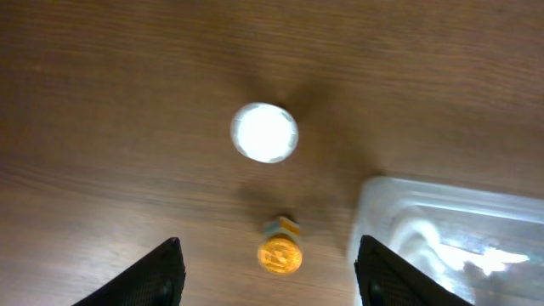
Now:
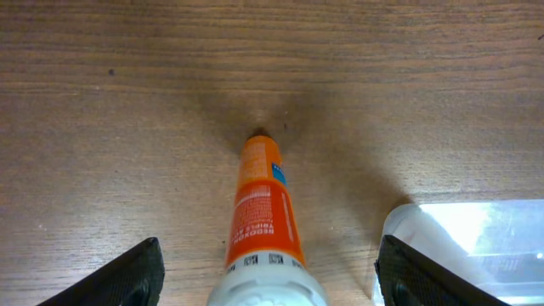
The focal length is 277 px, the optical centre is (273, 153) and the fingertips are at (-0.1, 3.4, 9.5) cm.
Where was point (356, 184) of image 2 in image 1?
[344, 155]
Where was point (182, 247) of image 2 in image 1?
[207, 182]
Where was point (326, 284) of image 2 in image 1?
[312, 237]
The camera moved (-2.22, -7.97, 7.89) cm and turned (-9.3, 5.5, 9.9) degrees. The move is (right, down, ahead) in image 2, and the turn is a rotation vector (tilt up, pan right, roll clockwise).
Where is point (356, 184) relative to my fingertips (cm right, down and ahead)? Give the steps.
Match in image 1: (344, 155)
Lens distortion: small
Without the rotation = (344, 155) rotated by (9.3, -5.5, -9.9) degrees = (313, 100)
Shift in y = 100 - 184 = -84 px
Pixels from centre = 100 - 153 = -53 px
Depth = (focal length * move down - pixels from centre * move ahead) / shift = (277 * (-7.97) - (-53) * 7.89) / (-84) = (-2207.69 - (-418.17)) / (-84) = -1789.52 / (-84) = 21.3 cm
Right of the camera = (x - centre x) * depth / focal length = (356 - 273) * 21.3 / 277 = 6.4 cm
Down from the camera = (y - centre y) * depth / focal length = (184 - 153) * 21.3 / 277 = 2.4 cm
Offset = (right, down, depth) - fingertips = (6.4, 2.4, 21.3) - (-0.1, 3.4, 9.5) = (6.5, -1.0, 11.8) cm
Is that point where the fingertips would close? no
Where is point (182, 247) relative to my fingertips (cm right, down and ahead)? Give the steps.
Match in image 1: (207, 182)
Lens distortion: small
Without the rotation = (207, 182) rotated by (9.3, -5.5, -9.9) degrees = (181, 151)
Shift in y = 151 - 247 = -96 px
Pixels from centre = 151 - 153 = -2 px
Depth = (focal length * move down - pixels from centre * move ahead) / shift = (277 * (-7.97) - (-2) * 7.89) / (-96) = (-2207.69 - (-15.78)) / (-96) = -2191.91 / (-96) = 22.8 cm
Right of the camera = (x - centre x) * depth / focal length = (182 - 273) * 22.8 / 277 = -7.5 cm
Down from the camera = (y - centre y) * depth / focal length = (247 - 153) * 22.8 / 277 = 7.7 cm
Offset = (right, down, depth) - fingertips = (-7.5, 7.7, 22.8) - (-0.1, 3.4, 9.5) = (-7.4, 4.3, 13.3) cm
Is that point where the fingertips would close? no
